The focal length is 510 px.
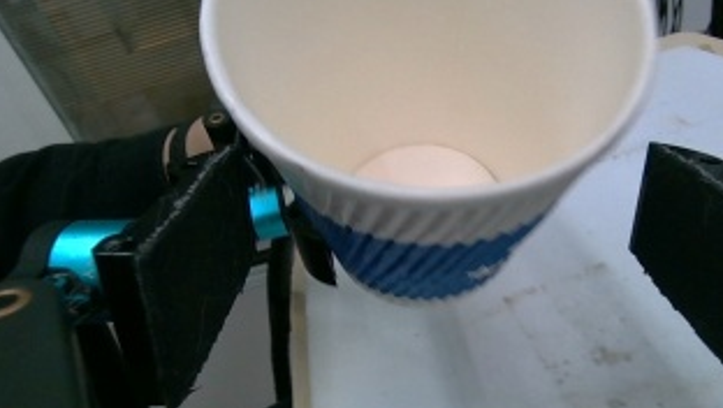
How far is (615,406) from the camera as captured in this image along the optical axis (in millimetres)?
249

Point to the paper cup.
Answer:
(434,63)

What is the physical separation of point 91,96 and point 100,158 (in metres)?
2.079

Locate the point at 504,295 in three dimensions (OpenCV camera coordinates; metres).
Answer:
(0.098, 0.063, 0.339)

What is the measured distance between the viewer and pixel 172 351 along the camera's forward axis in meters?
0.076

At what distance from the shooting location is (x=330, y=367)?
0.333m

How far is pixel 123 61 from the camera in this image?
211.1cm

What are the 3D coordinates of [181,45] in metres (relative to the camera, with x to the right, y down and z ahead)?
(-0.730, -0.652, 2.124)

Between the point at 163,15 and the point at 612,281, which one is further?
the point at 163,15

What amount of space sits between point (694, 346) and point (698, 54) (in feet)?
1.505

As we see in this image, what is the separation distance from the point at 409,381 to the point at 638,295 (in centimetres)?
15.3

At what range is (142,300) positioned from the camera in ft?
0.234

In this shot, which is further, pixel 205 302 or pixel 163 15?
pixel 163 15

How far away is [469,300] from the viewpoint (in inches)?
13.56

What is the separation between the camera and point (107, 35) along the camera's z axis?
205.5 centimetres

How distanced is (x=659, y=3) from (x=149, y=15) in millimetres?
1804

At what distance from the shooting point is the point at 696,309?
0.278 feet
